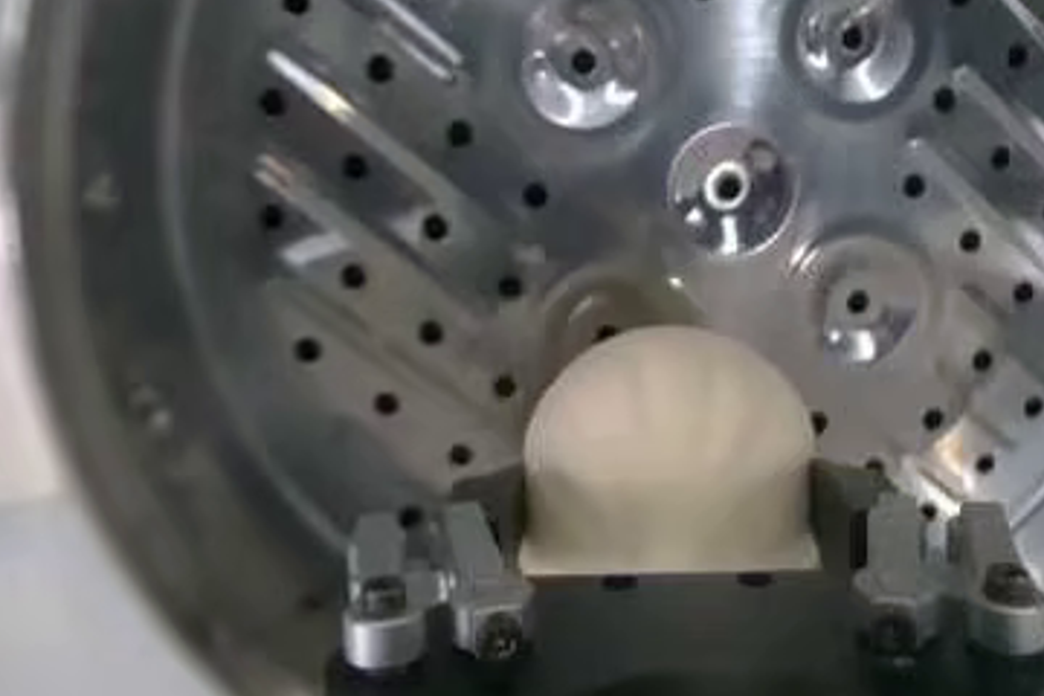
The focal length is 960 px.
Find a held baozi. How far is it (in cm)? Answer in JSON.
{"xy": [668, 445], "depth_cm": 22.6}
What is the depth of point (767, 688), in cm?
13.7
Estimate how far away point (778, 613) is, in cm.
15.7
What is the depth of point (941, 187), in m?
0.268
